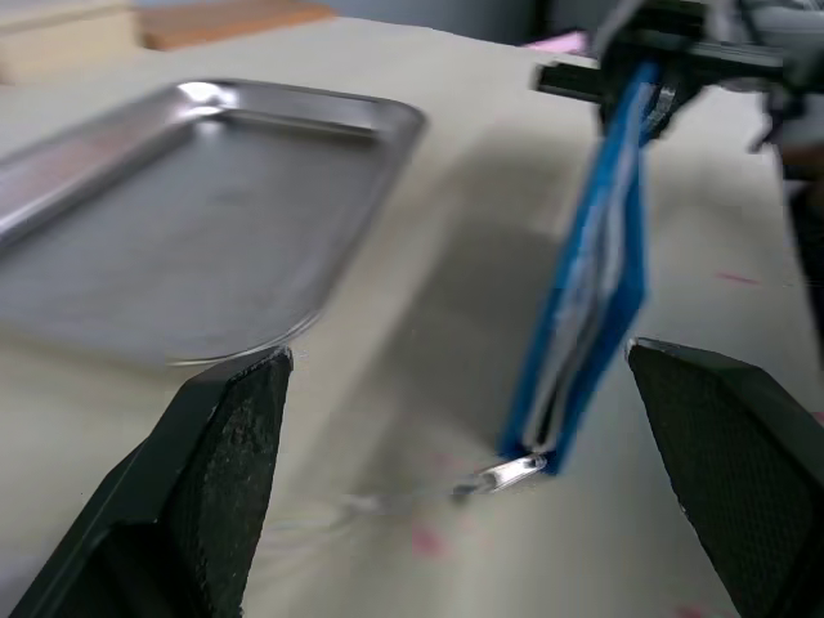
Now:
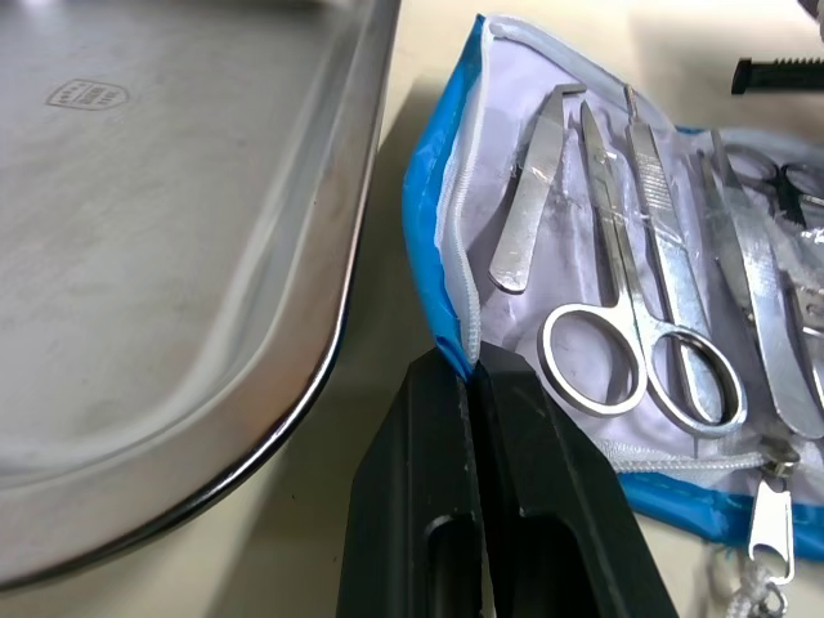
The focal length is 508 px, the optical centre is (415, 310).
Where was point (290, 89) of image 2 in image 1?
[345, 198]
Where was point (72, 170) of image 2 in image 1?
[222, 237]
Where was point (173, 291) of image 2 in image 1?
[262, 297]
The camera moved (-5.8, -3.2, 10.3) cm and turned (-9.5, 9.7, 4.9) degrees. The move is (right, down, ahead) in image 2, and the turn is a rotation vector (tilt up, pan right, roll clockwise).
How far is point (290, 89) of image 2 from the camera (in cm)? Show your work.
In image 1: (345, 198)
Lens distortion: small
With the camera's turn undone = (345, 198) rotated by (9.5, -9.7, -4.9) degrees = (234, 110)
Parallax in x = 234 - 290 = -56 px
Pixels from centre = 234 - 415 = -181 px
Depth = (focal length * move right - pixels from centre * move ahead) / parallax = (508 * (-5.8) - (-181) * 10.3) / (-56) = (-2946.4 - (-1864.3)) / (-56) = -1082.1 / (-56) = 19.3 cm
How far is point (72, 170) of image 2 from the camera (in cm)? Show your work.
In image 1: (222, 237)
Lens distortion: small
With the camera's turn undone = (222, 237) rotated by (9.5, -9.7, -4.9) degrees = (95, 161)
Parallax in x = 95 - 72 = 23 px
Pixels from centre = 95 - 415 = -320 px
Depth = (focal length * move right - pixels from centre * move ahead) / parallax = (508 * (-5.8) - (-320) * 10.3) / 23 = (-2946.4 - (-3296)) / 23 = 349.6 / 23 = 15.2 cm
